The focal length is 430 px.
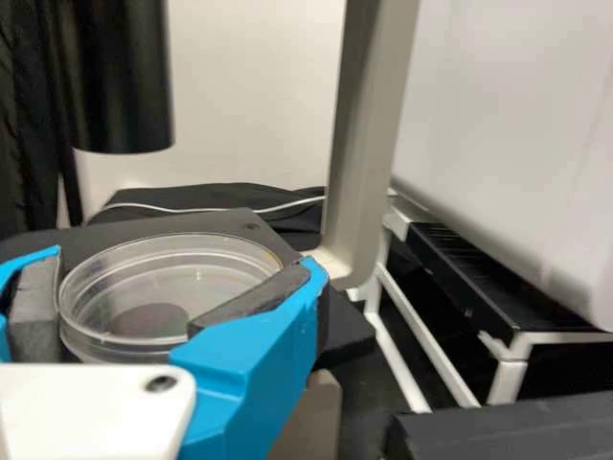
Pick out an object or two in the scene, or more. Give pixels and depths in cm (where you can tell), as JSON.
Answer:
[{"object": "dish", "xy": [148, 273]}, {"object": "tube", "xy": [116, 86], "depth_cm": 16.7}]

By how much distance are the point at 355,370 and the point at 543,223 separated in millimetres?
255

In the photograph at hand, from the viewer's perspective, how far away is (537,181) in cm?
25.0

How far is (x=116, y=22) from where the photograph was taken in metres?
0.158

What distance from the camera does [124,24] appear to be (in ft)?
0.523

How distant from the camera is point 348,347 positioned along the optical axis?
19.7 centimetres

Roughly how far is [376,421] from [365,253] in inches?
7.54

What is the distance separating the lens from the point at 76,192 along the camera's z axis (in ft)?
2.711

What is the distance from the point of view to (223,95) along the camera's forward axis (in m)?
0.836

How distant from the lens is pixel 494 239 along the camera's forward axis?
288mm

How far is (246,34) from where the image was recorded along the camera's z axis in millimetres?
802

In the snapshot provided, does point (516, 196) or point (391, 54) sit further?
point (516, 196)

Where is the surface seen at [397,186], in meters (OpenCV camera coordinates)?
(0.090, -0.038, 0.407)

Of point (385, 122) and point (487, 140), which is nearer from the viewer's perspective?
point (385, 122)

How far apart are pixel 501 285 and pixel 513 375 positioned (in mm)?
68

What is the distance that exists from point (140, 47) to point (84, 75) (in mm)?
23

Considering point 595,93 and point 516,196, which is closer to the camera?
point 595,93

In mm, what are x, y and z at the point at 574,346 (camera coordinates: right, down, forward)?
(167, 74, 267)
